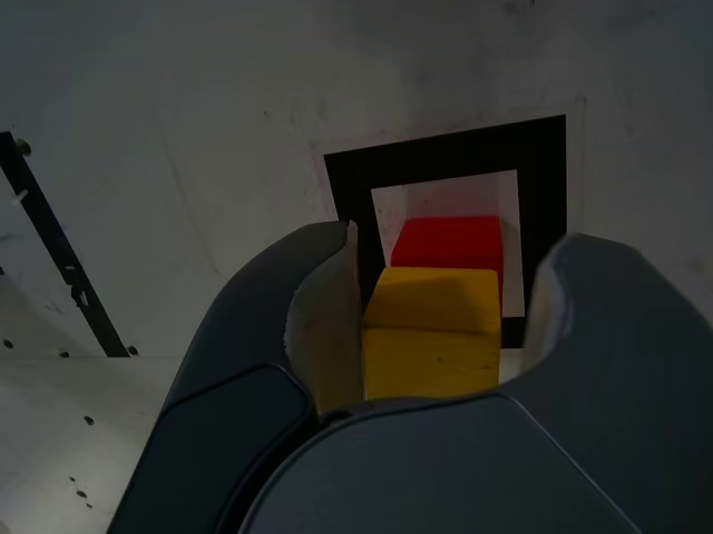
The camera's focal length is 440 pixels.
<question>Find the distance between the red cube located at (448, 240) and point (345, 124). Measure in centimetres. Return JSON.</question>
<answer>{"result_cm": 6.6}</answer>
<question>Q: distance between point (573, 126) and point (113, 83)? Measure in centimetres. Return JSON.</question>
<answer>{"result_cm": 20.2}</answer>
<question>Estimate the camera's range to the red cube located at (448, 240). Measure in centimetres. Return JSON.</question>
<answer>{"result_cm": 16.9}</answer>
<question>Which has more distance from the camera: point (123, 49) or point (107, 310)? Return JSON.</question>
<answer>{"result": "point (107, 310)"}</answer>
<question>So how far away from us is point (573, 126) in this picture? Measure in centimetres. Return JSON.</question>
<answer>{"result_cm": 16.2}</answer>
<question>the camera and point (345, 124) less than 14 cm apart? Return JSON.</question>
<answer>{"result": false}</answer>
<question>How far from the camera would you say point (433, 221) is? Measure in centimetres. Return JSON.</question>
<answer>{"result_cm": 18.8}</answer>
